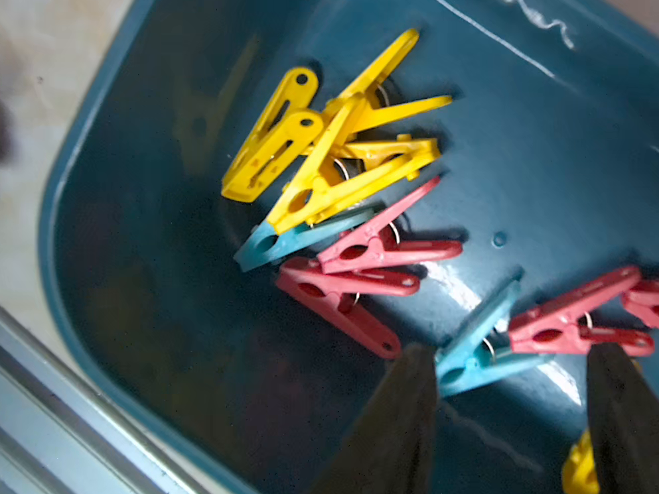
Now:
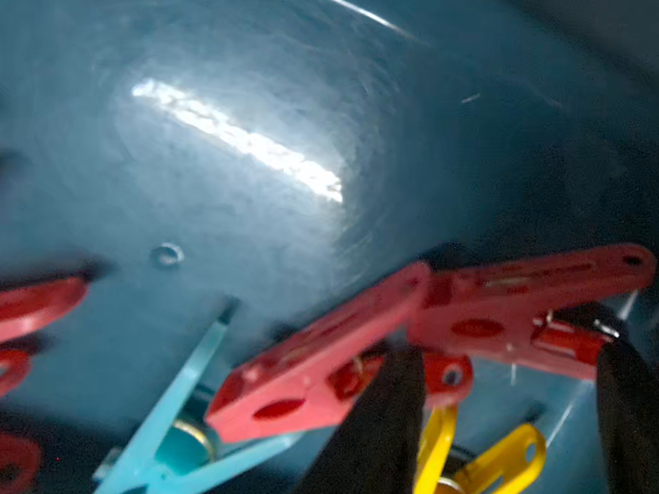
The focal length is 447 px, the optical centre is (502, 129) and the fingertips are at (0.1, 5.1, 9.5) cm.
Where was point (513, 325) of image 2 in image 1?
out of view
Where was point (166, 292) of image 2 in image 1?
[493, 258]
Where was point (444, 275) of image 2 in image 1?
[644, 277]
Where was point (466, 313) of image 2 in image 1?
out of view
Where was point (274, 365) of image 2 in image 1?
[545, 310]
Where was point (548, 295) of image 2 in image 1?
out of view
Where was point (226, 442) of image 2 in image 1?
[512, 352]
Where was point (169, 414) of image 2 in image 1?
[481, 330]
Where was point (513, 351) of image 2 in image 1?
out of view
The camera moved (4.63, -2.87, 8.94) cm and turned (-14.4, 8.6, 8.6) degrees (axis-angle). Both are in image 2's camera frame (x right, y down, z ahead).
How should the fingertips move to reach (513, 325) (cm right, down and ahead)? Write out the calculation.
Same point in image 1: out of view, so can't triangulate
Estimated depth ≈ 9.5 cm
Right of the camera ≈ 0.2 cm
Down from the camera ≈ 3.9 cm
From the fingertips = (right, down, depth) - fingertips = (0.2, 3.9, 9.5) - (0.1, 5.1, 9.5) = (0.1, -1.2, 0.0) cm
If I closed now, would that point be between the fingertips? maybe
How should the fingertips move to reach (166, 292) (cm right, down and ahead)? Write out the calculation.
Same point in image 1: (493, 258)
Lens distortion: small
With the camera's turn undone = (493, 258) rotated by (14.4, -8.6, -8.6) degrees = (437, 148)
Parallax in x = 437 - 166 = 271 px
Pixels from centre = 437 - 502 = -65 px
Depth = (focal length · move right - pixels from centre · move ahead) / parallax = (447 · 4.63 - (-65) · 8.94) / 271 = (2069.61 - (-581.1)) / 271 = 2650.71 / 271 = 9.8 cm
Right of the camera ≈ -7.4 cm
Down from the camera ≈ 3.3 cm
From the fingertips = (right, down, depth) - fingertips = (-7.4, 3.3, 9.8) - (0.1, 5.1, 9.5) = (-7.5, -1.8, 0.3) cm
If I closed now, would that point be between the fingertips? no
